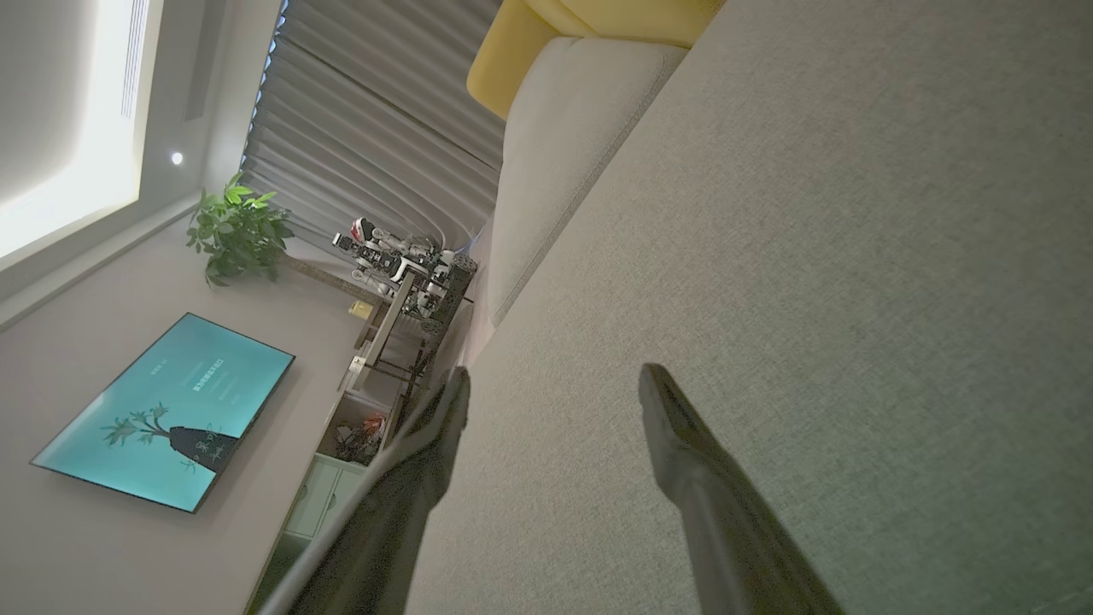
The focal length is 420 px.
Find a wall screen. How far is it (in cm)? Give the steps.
Location: (166, 410)
Endpoints: (111, 488), (225, 327)
Apparent span = √((225 − 111)² + (488 − 327)²) = 197 px
Real span ≈ 108.1 cm
Distance = focal length × real span / apparent span = 420 × 108.1 / 197 = 230.5 cm
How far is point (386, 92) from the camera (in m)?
3.391
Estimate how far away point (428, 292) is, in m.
3.192
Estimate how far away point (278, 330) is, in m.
2.997
